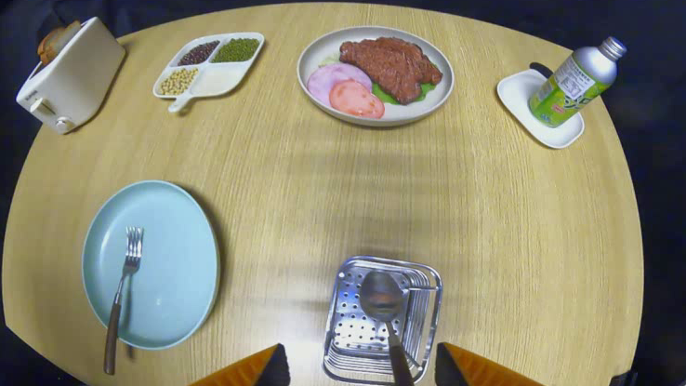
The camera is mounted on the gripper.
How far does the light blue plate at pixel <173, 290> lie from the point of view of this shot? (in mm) 275 millimeters.
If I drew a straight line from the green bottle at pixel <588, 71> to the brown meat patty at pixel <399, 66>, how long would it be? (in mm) 234 millimeters.
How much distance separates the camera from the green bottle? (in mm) 220 millimeters.
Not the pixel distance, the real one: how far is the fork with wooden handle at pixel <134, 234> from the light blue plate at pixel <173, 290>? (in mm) 95 millimeters.
